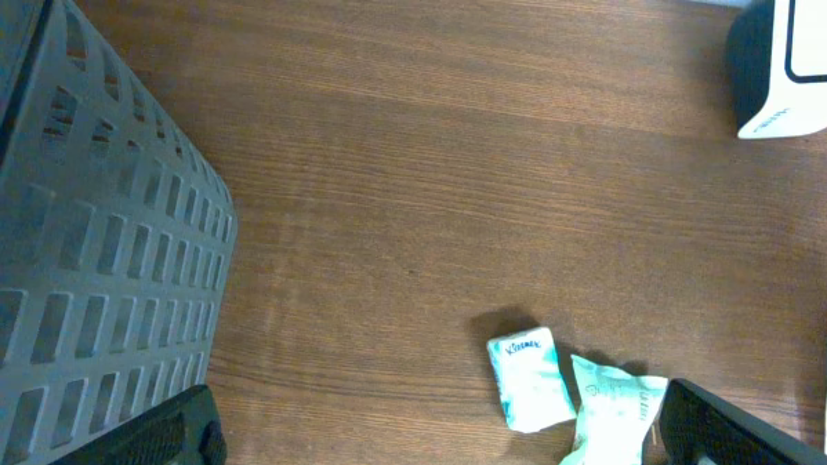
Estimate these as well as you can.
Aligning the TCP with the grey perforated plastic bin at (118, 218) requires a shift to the left.
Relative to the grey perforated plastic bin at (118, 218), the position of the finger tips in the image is lower.
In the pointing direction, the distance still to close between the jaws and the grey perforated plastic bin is 0.127 meters.
